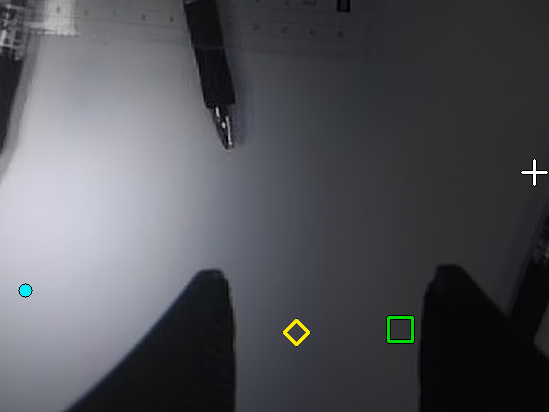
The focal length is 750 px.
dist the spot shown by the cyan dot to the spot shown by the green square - 0.14 metres
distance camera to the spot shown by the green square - 0.29 metres
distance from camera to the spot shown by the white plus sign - 0.27 metres
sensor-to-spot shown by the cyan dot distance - 0.30 metres
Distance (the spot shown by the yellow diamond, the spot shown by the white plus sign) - 0.11 metres
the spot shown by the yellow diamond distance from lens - 0.29 metres
